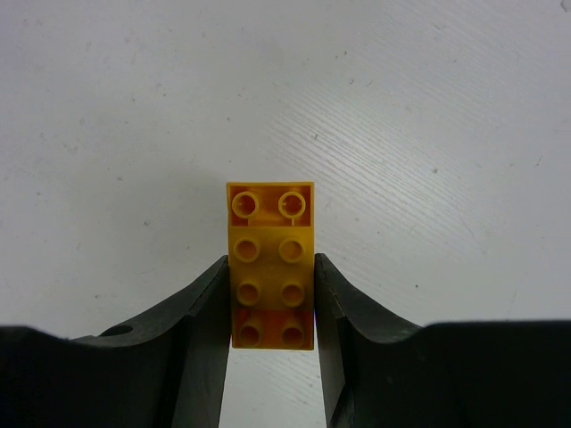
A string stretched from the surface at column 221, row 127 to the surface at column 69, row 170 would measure 0.108 m.
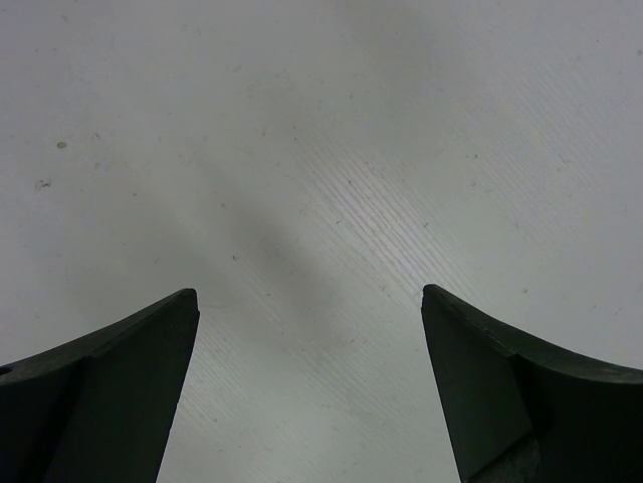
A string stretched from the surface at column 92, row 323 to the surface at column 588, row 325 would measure 0.343 m.
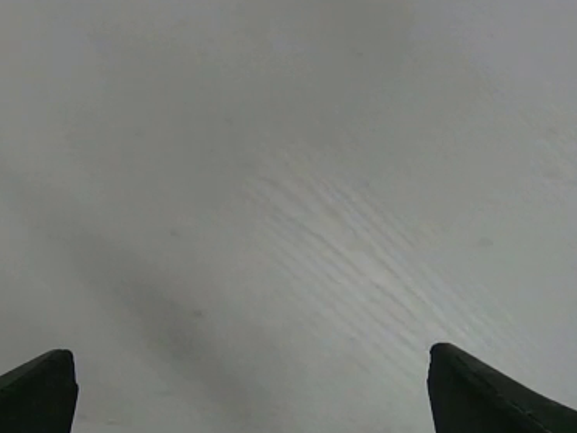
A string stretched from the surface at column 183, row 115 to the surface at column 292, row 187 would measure 0.054 m.
